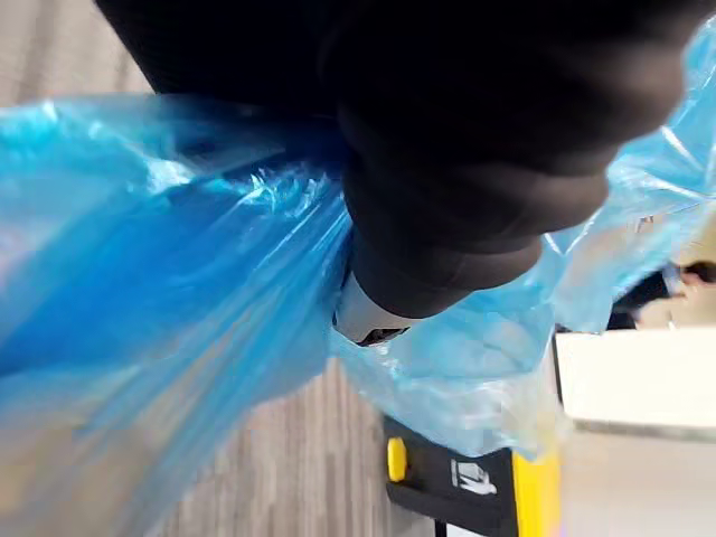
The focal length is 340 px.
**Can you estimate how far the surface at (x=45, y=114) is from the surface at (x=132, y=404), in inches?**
3.8in.

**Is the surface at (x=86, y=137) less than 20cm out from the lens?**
Yep.

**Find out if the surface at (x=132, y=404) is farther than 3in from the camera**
Yep.

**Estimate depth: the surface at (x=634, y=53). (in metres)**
0.042m.

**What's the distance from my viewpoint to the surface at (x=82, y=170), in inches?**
3.9in.

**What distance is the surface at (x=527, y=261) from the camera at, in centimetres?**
7.6cm.

